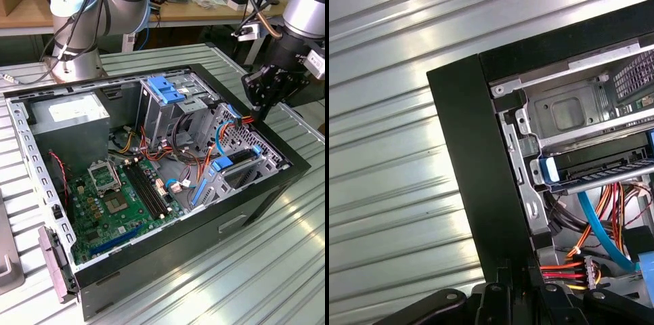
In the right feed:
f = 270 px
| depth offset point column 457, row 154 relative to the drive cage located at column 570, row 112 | -15.7 cm |
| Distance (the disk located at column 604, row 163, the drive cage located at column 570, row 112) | 16.3 cm |
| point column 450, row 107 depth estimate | 17.3 cm |
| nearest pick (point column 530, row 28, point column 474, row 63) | point column 474, row 63 |
